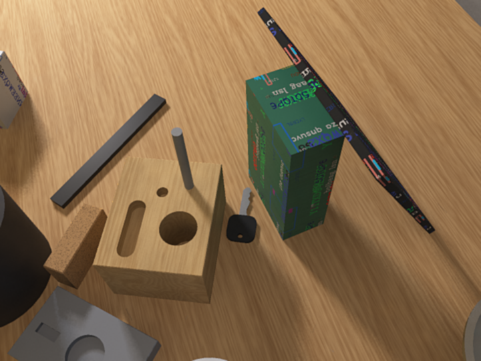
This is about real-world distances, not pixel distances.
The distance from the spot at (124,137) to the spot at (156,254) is 6.1 in.
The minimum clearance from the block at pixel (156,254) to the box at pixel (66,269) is 0.6 in.
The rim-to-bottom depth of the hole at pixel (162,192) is 0.4 in.
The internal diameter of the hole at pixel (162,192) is 0.3 in.
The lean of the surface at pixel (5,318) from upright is 0°.
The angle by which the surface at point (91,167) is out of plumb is 90°.
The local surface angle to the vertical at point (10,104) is 0°.
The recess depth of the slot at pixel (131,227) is 0.4 in.
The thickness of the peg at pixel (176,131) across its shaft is 0.3 in.
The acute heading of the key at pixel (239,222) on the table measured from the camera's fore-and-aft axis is 12°.
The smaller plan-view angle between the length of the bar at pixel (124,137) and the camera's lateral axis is 57°.
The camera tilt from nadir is 33°.
